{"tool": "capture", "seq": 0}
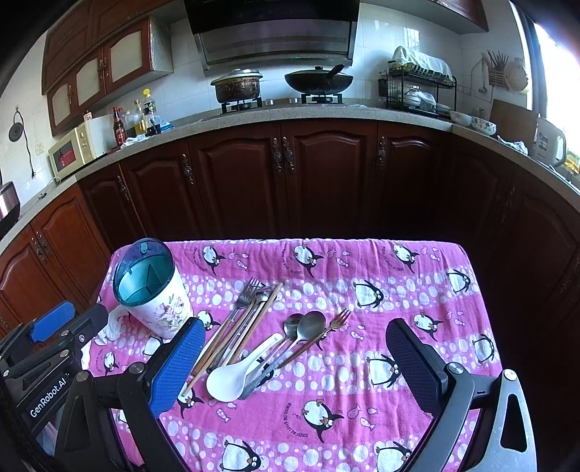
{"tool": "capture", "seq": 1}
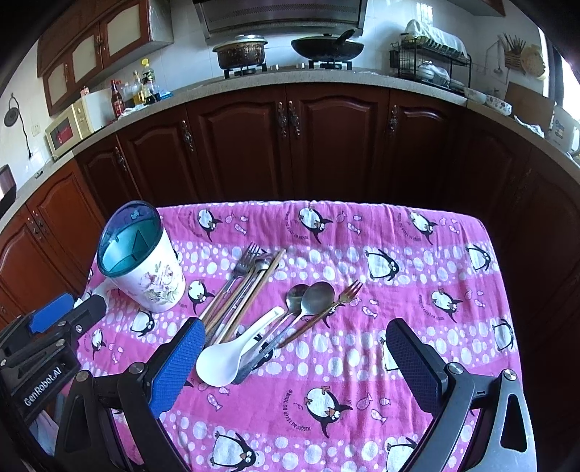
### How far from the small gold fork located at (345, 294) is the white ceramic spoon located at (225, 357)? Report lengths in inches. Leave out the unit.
7.2

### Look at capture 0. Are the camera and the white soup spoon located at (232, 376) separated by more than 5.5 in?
Yes

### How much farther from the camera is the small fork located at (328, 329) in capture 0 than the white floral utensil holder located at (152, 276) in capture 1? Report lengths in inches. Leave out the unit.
3.3

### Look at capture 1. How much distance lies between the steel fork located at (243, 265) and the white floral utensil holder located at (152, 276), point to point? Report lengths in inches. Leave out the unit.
5.8

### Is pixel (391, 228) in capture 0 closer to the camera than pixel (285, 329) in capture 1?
No

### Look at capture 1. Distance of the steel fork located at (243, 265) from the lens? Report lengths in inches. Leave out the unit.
14.1

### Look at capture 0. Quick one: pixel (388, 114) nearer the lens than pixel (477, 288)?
No

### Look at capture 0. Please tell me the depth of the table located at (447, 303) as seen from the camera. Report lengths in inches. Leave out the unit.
12.7

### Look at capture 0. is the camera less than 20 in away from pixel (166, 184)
No

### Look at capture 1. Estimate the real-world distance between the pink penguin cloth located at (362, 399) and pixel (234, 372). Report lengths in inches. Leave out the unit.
6.0

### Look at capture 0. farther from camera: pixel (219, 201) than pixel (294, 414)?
Yes

